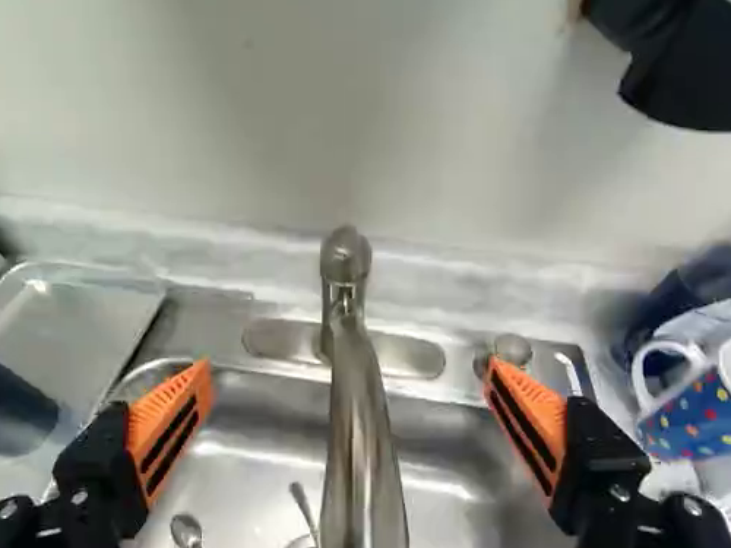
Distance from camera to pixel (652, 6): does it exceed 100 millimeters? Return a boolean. true
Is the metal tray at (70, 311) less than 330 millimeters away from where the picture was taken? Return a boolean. false
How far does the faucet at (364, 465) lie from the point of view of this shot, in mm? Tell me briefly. It's about 186 millimeters away.
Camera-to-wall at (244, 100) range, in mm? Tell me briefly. 328 millimeters or so.
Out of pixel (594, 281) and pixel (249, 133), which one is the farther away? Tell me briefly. The more distant is pixel (594, 281).
